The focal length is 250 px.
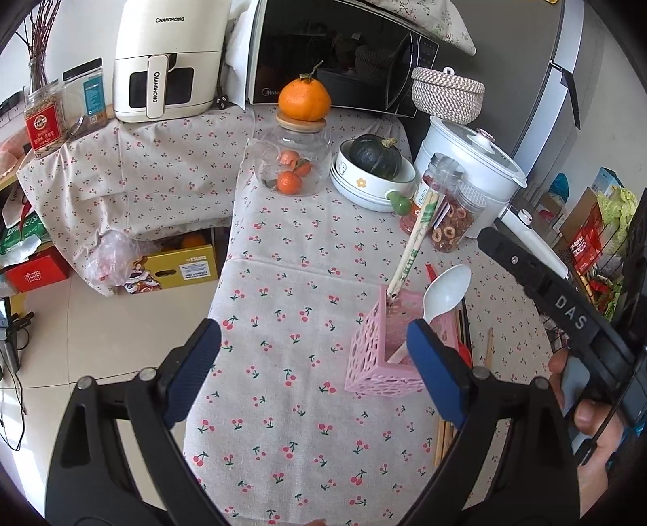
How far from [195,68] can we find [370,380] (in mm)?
547

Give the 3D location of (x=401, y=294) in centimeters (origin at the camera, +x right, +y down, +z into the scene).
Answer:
(7.8, 3.5, 20.6)

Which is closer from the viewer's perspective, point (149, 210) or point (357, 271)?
point (357, 271)

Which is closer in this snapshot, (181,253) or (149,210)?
(149,210)

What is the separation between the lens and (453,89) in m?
0.341

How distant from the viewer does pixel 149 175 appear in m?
0.405

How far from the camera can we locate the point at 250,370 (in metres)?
0.226

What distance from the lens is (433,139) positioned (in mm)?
387

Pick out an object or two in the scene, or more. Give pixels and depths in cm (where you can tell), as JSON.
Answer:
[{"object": "white plastic spoon", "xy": [445, 295], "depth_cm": 18.9}, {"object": "microwave", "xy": [335, 60], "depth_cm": 38.4}, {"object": "air fryer", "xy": [165, 60]}, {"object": "green squash", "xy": [373, 170], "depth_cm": 39.6}, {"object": "glass jar", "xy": [292, 170]}, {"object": "pink perforated basket", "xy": [373, 356], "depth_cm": 17.4}]

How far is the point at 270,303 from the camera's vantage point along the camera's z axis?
0.917 ft

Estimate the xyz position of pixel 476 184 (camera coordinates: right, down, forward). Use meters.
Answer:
(0.280, -0.119, 0.345)

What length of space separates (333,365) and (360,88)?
541mm

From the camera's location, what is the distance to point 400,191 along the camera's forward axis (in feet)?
1.260

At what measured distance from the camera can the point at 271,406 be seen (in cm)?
20.6

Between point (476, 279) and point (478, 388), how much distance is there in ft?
1.298

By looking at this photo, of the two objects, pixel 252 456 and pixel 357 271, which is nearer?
pixel 252 456

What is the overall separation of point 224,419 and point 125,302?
540mm

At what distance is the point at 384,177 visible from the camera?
40.3 centimetres
